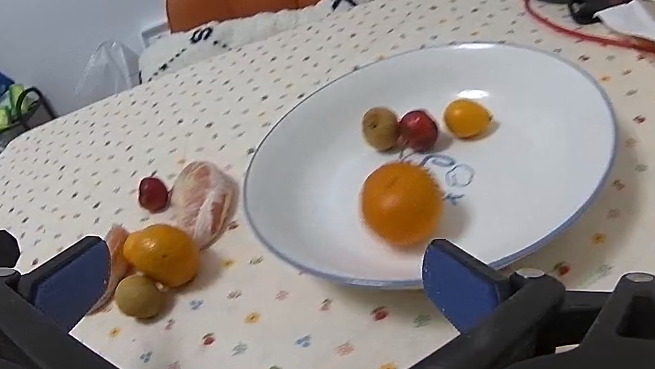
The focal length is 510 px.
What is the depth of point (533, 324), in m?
0.070
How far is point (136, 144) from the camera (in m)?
0.488
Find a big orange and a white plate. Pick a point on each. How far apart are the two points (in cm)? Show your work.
Big orange: at (402, 198), depth ≈ 22.8 cm
White plate: at (516, 186), depth ≈ 24.7 cm
Offset across the image ≈ 7.0 cm
Depth offset = 24.7 - 22.8 = 1.9 cm
Distance = sqrt(offset across the image^2 + depth offset^2) = sqrt(7.0^2 + 1.9^2) = 7.3 cm
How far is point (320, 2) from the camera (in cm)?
80.6
